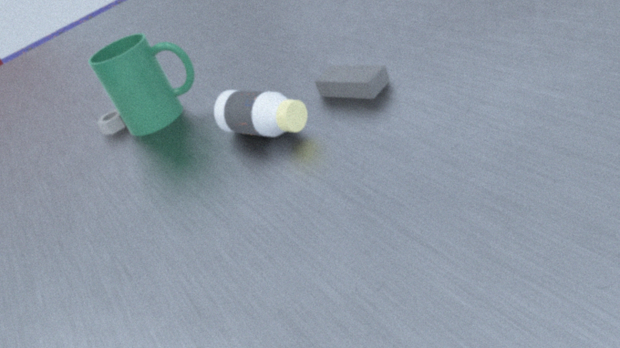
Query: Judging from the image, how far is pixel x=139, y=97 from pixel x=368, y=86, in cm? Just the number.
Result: 27.4
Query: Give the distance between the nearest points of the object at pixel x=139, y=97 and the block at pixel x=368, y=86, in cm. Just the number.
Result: 16.9
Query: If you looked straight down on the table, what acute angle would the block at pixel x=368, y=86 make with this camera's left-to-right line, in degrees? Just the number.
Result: 37
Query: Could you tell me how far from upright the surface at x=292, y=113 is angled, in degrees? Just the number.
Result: 0
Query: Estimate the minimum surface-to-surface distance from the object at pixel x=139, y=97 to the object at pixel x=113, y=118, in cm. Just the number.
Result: 1.1
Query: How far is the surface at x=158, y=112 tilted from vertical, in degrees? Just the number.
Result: 0
